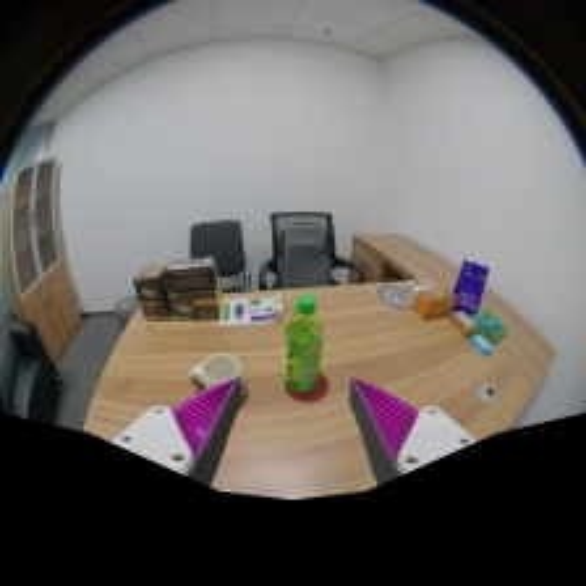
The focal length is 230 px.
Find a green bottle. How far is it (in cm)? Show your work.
Position in the image: (304, 349)
Opposite edges: (289, 345), (320, 345)
Size in the image = 320 - 289 = 31 px
Physical size ≈ 5.2 cm
Distance = focal length · physical size / size in the image = 230 · 5.2 / 31 = 38.6 cm
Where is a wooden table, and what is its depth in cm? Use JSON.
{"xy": [289, 451], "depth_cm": 31.0}
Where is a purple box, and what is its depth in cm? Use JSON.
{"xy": [469, 286], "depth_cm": 62.0}
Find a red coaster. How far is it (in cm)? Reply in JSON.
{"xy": [312, 396], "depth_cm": 41.4}
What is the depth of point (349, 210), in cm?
182.5
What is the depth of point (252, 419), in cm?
36.4
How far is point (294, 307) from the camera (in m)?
0.70
